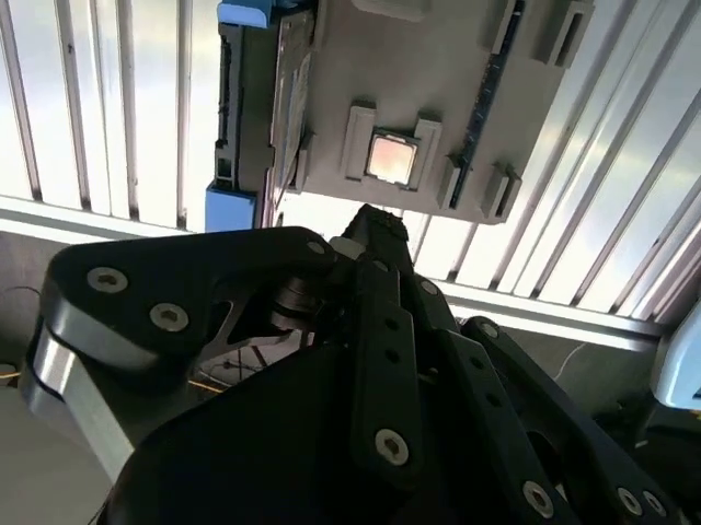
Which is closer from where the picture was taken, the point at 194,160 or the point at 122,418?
the point at 122,418

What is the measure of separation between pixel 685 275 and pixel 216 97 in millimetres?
421

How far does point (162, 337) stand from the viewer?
0.225 ft

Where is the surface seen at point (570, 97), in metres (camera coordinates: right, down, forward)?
(0.157, -0.115, 0.304)

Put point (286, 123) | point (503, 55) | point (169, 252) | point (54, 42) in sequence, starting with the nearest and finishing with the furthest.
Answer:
point (169, 252), point (286, 123), point (503, 55), point (54, 42)

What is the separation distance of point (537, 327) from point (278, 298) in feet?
1.21

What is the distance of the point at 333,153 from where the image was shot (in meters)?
0.32

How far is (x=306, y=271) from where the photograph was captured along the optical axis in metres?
0.11

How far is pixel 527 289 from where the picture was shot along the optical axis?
15.46 inches

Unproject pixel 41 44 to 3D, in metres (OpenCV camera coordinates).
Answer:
(-0.213, -0.150, 0.297)

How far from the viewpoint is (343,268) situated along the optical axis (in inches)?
4.66

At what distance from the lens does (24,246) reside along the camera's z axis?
1.325 feet

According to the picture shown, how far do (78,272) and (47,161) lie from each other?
34.3cm

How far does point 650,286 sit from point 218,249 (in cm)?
42.2

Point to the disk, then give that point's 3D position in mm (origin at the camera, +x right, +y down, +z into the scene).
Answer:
[263, 98], at (-32, -61, 163)

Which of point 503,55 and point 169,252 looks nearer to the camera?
point 169,252

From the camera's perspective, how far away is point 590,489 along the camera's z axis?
8.4 centimetres

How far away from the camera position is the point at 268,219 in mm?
201
